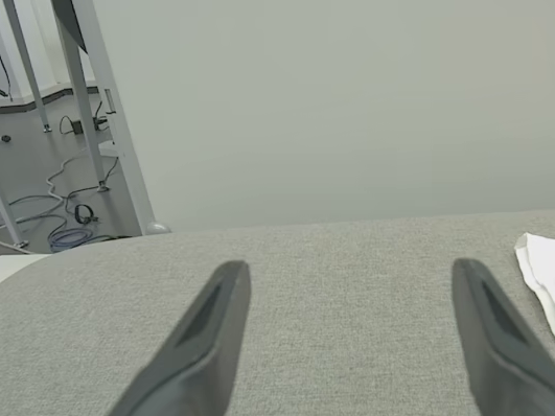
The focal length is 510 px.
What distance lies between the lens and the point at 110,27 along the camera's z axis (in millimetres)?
705

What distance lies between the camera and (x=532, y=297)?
0.325m

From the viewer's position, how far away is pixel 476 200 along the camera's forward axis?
0.693m

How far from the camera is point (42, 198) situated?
1.769 metres

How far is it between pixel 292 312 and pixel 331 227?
0.147 meters

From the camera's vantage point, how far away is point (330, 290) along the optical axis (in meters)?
0.371

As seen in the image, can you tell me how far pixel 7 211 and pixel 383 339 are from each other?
1.340 meters

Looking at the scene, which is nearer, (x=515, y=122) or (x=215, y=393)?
(x=215, y=393)

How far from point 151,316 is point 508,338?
1.104 ft

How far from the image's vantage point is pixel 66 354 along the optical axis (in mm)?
358

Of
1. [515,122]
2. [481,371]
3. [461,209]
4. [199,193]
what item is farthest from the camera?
[199,193]

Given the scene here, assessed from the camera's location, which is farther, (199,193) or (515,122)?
(199,193)

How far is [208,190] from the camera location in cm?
78.7

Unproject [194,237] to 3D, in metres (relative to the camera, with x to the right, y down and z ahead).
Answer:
(-0.080, 0.030, 0.512)

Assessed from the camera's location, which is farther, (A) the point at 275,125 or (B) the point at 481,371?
(A) the point at 275,125

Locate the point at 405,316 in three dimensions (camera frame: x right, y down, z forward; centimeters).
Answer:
(8.5, 7.2, 32.8)

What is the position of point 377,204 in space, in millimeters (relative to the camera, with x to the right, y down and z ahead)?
(147, -5, 734)

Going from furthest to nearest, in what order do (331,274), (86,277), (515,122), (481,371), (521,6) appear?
(515,122) > (521,6) > (86,277) > (331,274) > (481,371)

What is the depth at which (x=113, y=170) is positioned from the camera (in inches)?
75.96

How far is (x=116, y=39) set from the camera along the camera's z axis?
0.710 m

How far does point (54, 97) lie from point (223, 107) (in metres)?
2.475

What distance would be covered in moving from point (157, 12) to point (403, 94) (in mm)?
333

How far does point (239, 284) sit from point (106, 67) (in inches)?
27.62
